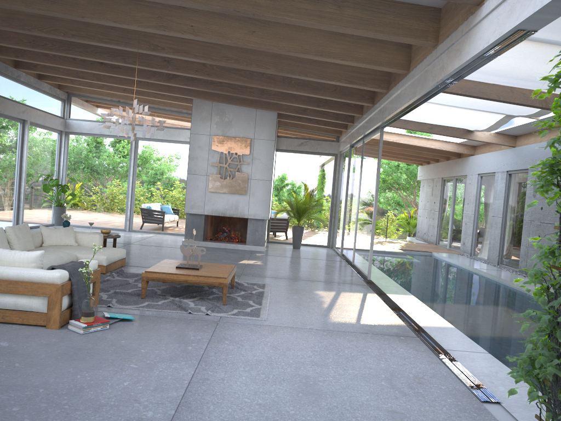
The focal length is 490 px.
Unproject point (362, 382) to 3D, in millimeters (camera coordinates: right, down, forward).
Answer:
(637, 1341, 3781)

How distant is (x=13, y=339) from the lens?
412 cm

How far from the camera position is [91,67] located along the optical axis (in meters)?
9.82

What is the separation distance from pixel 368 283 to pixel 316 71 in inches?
143

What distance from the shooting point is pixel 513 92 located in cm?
824

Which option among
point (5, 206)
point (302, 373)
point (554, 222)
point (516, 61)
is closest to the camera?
point (302, 373)

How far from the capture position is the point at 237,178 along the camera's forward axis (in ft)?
38.2

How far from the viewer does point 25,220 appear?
12.2 m

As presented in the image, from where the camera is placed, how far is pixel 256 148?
1166cm

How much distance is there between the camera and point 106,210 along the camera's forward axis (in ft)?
45.5

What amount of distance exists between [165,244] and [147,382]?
833 centimetres

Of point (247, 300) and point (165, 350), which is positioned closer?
point (165, 350)

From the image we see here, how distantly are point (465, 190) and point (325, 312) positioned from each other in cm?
1089

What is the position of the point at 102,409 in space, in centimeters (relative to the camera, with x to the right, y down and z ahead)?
(-110, 122, 299)

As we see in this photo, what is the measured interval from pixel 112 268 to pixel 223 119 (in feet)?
17.4

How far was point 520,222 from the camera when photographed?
1185cm

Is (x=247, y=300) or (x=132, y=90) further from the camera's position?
(x=132, y=90)

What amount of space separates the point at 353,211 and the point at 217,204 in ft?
10.6

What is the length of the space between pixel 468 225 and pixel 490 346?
10216 millimetres

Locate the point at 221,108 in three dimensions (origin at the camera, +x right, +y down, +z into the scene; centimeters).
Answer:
(-142, -243, 1162)

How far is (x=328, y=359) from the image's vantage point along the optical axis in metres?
4.27

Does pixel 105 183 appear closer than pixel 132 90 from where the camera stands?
No

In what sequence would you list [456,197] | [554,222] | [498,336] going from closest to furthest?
[498,336] < [554,222] < [456,197]
